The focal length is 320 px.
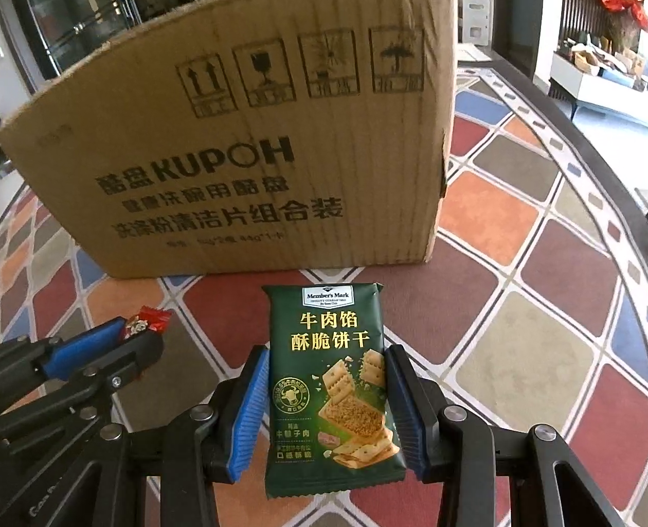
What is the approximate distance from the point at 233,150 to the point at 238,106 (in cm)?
2.0

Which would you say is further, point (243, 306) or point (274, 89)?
point (243, 306)

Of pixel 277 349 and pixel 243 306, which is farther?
pixel 243 306

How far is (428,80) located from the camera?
8.8cm

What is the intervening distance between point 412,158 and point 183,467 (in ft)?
0.408

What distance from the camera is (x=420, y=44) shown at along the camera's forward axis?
0.255ft

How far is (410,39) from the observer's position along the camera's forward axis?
77 mm

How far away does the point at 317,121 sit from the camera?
0.343 feet

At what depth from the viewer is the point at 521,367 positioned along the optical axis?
134 mm

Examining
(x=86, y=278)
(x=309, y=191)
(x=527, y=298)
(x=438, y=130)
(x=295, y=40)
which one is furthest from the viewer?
(x=86, y=278)

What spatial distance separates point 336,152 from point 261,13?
0.060 meters

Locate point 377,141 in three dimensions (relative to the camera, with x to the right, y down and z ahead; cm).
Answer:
(2.0, -4.5, 11.0)

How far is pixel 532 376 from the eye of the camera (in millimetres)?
130

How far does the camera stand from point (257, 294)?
0.608ft

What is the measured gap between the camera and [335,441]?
9.9 cm

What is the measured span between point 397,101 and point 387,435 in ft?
0.383

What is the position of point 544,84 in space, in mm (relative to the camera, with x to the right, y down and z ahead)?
(1681, -1380, 1705)

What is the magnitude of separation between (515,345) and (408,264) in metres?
0.078

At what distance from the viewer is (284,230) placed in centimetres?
15.6

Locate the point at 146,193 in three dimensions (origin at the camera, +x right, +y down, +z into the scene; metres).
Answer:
(-0.086, -0.034, 0.135)

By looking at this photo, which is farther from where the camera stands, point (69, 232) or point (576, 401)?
point (69, 232)

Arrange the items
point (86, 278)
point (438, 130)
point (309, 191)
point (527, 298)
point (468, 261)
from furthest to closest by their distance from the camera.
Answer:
point (86, 278) → point (468, 261) → point (527, 298) → point (309, 191) → point (438, 130)
